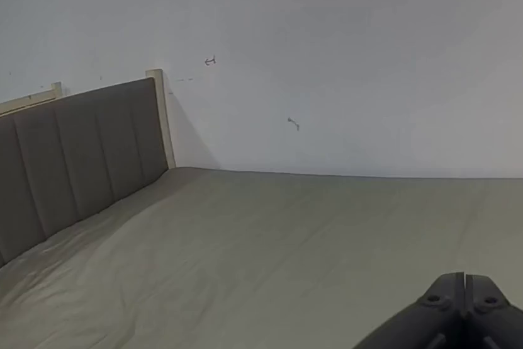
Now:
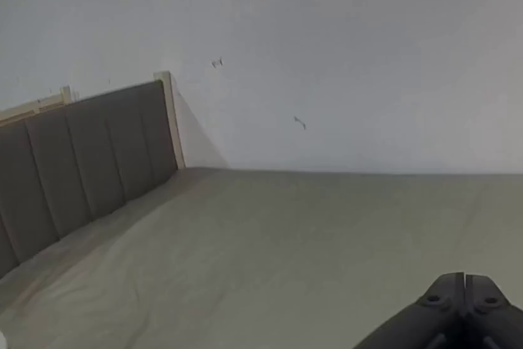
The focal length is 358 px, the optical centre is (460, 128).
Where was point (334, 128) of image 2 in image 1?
[329, 130]
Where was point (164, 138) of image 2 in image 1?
[155, 136]
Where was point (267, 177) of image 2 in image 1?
[260, 178]
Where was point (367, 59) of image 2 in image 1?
[364, 59]
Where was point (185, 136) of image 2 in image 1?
[176, 135]
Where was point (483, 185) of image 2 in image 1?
[480, 190]
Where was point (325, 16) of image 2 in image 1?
[322, 15]
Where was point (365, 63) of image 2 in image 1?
[362, 63]
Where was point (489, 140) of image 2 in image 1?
[487, 143]
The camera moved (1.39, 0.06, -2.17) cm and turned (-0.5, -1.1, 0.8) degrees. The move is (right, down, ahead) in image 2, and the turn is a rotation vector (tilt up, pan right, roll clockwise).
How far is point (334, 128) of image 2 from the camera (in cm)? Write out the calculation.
Match in image 1: (329, 130)
Lens distortion: too large to triangulate
Estimated depth: about 115.5 cm
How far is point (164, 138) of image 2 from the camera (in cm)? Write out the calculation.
Match in image 1: (155, 136)
Lens distortion: too large to triangulate
Estimated depth: about 107.1 cm
